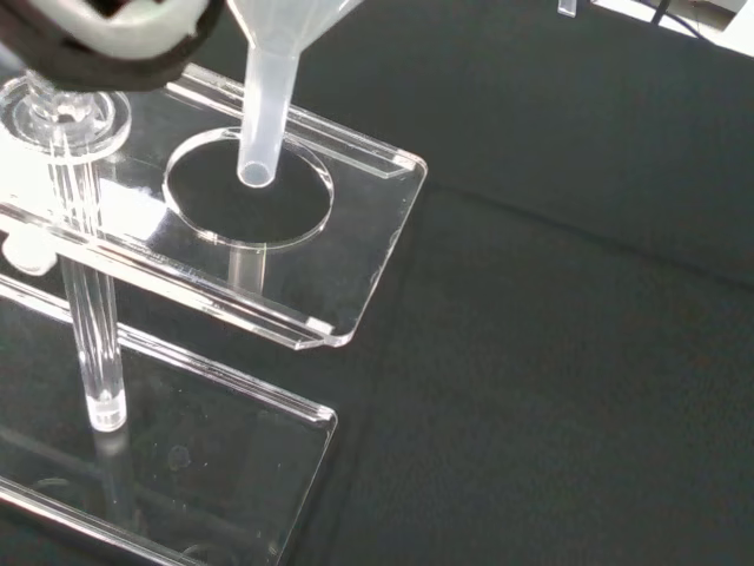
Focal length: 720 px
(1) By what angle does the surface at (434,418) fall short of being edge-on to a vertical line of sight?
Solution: 90 degrees
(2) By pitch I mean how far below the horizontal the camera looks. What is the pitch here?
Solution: 49 degrees
